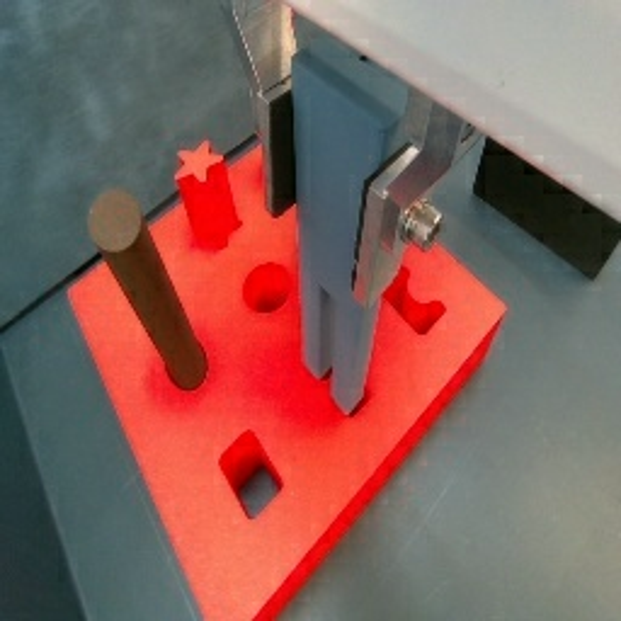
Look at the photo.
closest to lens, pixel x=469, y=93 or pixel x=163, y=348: Pixel x=469, y=93
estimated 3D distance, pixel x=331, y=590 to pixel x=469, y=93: 22.9 cm
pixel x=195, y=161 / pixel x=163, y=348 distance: 11.0 cm
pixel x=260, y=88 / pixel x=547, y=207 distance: 29.3 cm
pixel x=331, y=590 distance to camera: 23.3 cm
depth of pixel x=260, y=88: 12.9 cm
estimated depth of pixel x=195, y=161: 26.9 cm
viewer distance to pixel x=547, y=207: 32.0 cm
